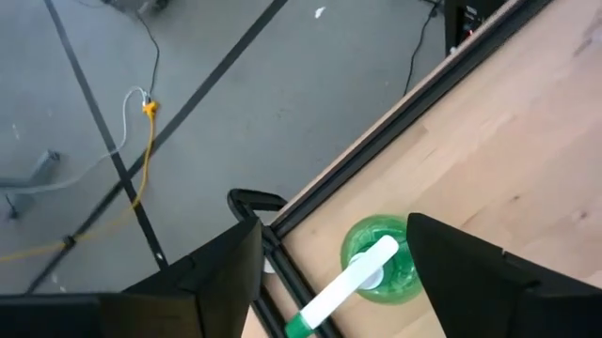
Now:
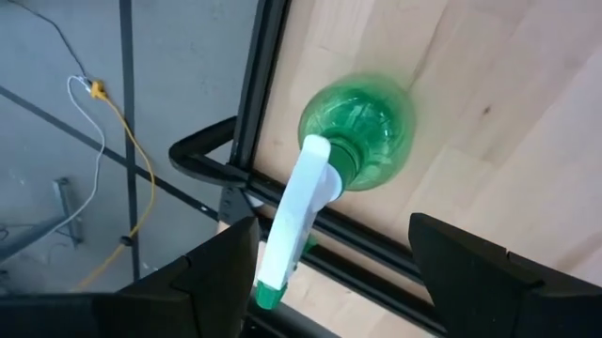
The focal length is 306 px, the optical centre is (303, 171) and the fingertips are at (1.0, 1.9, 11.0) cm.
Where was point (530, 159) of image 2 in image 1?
out of view
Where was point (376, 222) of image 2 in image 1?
out of view
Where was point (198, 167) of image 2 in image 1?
[246, 216]
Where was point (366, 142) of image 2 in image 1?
[400, 266]
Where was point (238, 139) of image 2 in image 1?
[288, 214]
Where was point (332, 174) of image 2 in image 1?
[379, 274]
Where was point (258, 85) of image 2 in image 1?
[326, 190]
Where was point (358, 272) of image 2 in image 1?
out of view
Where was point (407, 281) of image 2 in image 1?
out of view
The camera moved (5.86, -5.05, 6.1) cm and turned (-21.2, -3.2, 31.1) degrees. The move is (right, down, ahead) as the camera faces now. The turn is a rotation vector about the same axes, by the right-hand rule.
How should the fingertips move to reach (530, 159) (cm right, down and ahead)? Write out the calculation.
In image 1: out of view, so can't triangulate
Depth ≈ 22.6 cm
Right of the camera ≈ 17.0 cm
Down from the camera ≈ -1.0 cm
From the fingertips = (right, down, depth) - fingertips = (17.0, -1.0, 22.6) - (1.0, 1.9, 11.0) = (16.0, -2.9, 11.6) cm
If I closed now, would that point be between the fingertips? no
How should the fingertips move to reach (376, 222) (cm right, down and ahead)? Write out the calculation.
In image 1: out of view, so can't triangulate
Depth ≈ 30.2 cm
Right of the camera = (x - centre x) × depth / focal length = (376 - 303) × 30.2 / 306 = 7.2 cm
Down from the camera = (y - centre y) × depth / focal length = (222 - 171) × 30.2 / 306 = 5.0 cm
From the fingertips = (right, down, depth) - fingertips = (7.2, 5.0, 30.2) - (1.0, 1.9, 11.0) = (6.2, 3.1, 19.2) cm
If I closed now, would that point be between the fingertips? no
